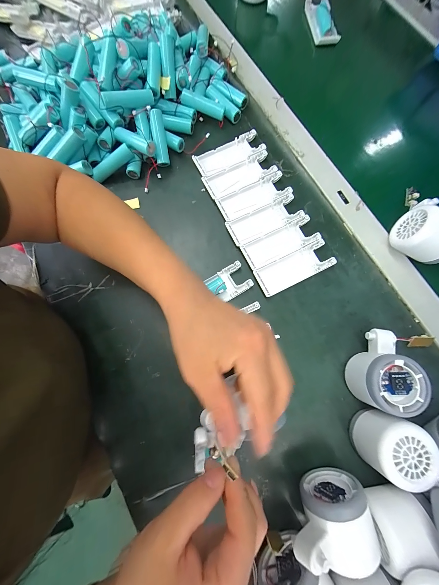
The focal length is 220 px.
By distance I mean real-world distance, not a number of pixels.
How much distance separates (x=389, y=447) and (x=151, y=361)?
256mm

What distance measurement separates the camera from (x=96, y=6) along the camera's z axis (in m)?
0.352

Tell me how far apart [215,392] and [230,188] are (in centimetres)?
27.5

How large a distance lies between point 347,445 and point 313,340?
0.396 feet

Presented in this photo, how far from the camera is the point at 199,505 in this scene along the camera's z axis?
0.138m

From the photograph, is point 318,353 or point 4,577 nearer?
point 4,577

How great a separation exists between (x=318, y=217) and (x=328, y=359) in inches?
7.60

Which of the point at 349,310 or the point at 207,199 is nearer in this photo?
the point at 349,310

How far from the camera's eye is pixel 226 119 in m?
0.334

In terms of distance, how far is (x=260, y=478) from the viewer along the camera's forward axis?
23.9cm

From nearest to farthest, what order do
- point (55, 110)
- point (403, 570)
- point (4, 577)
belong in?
point (4, 577), point (403, 570), point (55, 110)

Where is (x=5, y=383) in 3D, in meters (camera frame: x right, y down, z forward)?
(-0.148, 0.064, 0.150)

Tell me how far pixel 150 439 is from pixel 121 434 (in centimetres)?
3.3

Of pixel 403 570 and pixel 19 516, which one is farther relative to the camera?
pixel 403 570

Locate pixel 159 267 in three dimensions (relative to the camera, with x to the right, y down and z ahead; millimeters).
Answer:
(-51, -21, 186)

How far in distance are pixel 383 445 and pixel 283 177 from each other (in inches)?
13.25

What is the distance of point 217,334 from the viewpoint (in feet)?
0.466

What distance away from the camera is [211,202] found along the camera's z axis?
30.4 cm

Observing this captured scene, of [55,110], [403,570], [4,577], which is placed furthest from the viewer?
[55,110]

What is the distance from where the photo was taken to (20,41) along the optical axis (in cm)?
35.7

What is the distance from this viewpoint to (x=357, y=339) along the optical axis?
27.1 centimetres

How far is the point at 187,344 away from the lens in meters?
0.145

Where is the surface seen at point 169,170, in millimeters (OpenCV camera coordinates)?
(-75, -181, 321)
